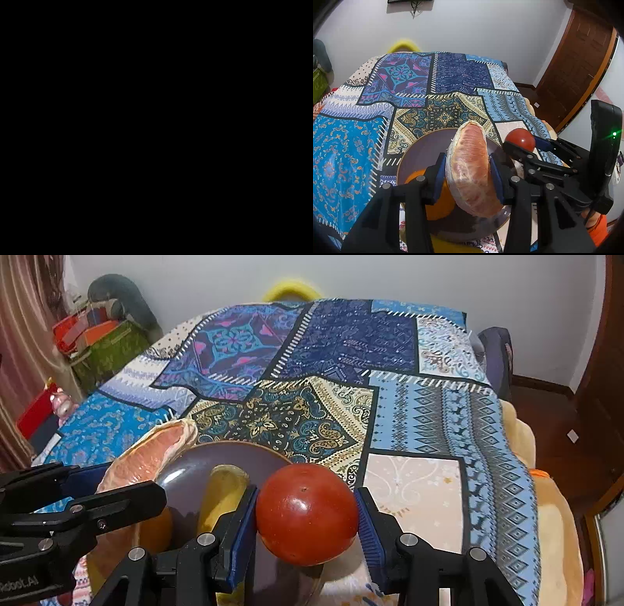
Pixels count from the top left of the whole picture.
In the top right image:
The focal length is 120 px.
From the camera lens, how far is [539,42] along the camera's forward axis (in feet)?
3.875

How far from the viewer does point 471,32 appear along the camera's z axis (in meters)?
0.929

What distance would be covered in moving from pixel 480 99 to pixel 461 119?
102 mm

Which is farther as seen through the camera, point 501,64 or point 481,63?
point 501,64

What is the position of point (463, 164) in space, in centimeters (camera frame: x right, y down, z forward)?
(-0.4, 3.2, 9.6)

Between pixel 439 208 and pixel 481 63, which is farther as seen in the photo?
pixel 481 63

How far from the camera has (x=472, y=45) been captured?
105.9cm

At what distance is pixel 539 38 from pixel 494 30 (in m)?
0.777

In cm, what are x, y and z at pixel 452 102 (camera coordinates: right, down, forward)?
(-4.0, -5.5, 28.8)

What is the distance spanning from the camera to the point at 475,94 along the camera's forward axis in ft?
1.111

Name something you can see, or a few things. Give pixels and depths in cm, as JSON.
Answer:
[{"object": "peeled pomelo wedge", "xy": [471, 171], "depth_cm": 9.2}, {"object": "dark round plate", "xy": [422, 148], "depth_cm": 18.4}, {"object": "patchwork quilt", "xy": [406, 78], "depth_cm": 30.1}]

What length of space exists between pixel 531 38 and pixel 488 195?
1.793 m

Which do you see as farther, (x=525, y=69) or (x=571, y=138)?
(x=525, y=69)

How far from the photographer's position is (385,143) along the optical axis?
0.177 m

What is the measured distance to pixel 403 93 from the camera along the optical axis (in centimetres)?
26.8

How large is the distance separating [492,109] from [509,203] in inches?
11.43

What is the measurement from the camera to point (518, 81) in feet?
5.687

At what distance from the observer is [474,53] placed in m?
1.137
